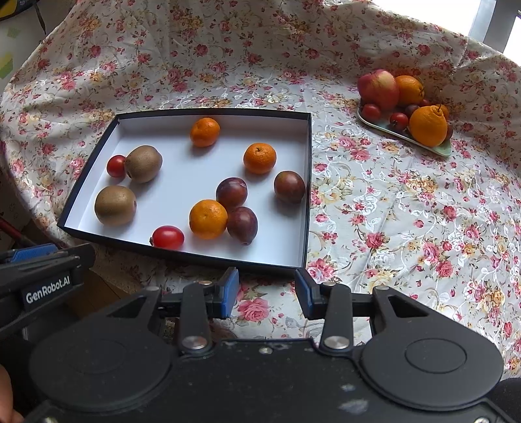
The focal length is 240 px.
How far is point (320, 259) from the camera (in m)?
0.252
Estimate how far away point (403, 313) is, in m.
0.072
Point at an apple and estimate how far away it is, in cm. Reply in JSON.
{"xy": [377, 87], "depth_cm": 32.2}
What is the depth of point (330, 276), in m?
0.239
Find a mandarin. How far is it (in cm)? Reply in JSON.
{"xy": [259, 159], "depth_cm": 28.5}
